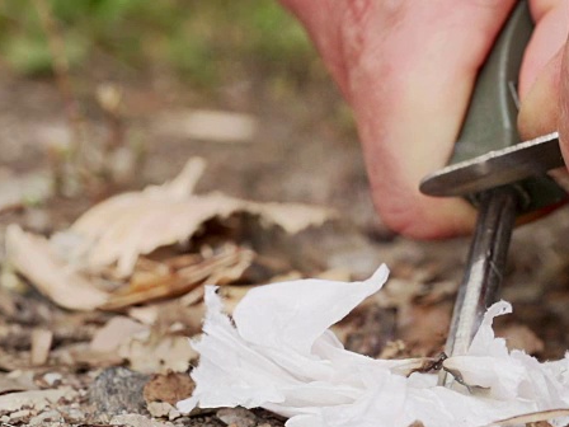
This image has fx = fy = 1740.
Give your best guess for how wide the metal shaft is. 0.009 m
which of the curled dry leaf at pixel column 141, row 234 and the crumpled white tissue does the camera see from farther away The curled dry leaf
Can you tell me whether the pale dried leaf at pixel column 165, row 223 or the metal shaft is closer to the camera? The metal shaft
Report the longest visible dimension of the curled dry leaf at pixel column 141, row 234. 0.090 m
